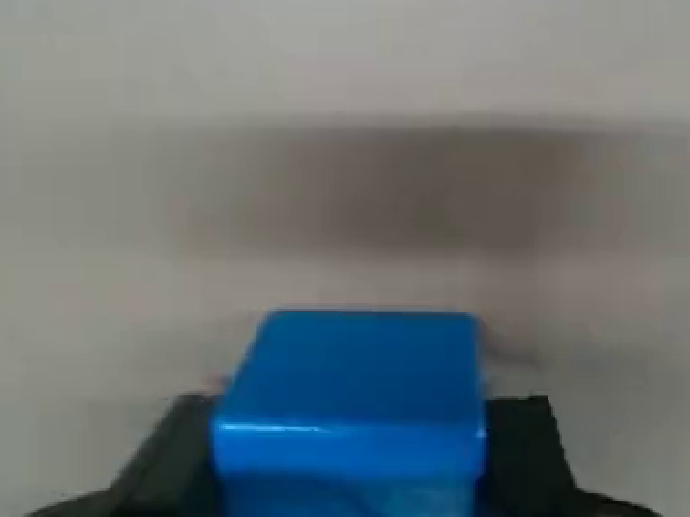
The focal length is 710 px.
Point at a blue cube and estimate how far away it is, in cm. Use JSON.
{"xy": [351, 459], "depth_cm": 12.0}
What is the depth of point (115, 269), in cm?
16.8
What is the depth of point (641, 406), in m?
0.173
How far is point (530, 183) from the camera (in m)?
0.159
